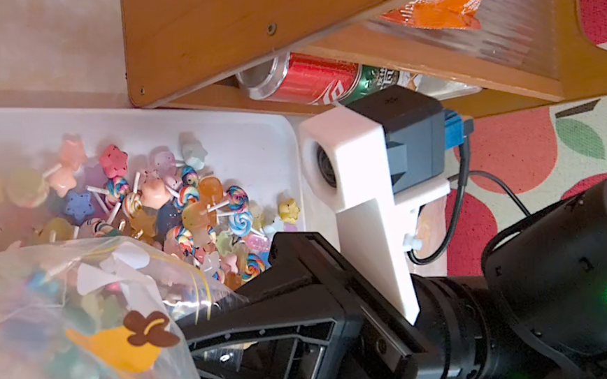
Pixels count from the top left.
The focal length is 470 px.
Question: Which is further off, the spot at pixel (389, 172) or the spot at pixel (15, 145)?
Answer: spot at pixel (15, 145)

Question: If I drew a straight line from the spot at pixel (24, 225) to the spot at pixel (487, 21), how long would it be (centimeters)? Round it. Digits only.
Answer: 44

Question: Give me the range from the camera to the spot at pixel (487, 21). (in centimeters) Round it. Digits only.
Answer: 50

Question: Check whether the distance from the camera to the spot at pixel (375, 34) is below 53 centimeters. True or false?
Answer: true

